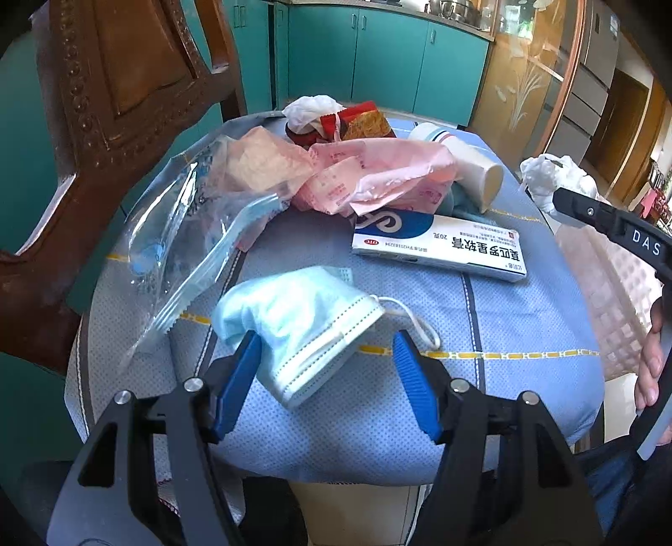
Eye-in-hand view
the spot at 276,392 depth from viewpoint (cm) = 10
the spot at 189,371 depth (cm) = 13
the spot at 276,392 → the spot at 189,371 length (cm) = 7
